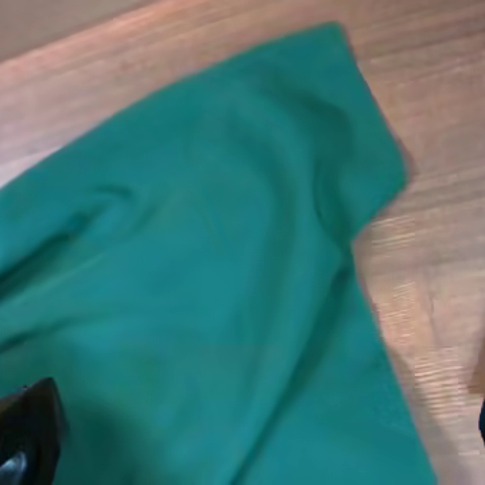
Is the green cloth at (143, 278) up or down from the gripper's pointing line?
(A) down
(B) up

A

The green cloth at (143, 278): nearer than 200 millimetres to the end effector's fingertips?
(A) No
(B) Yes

A

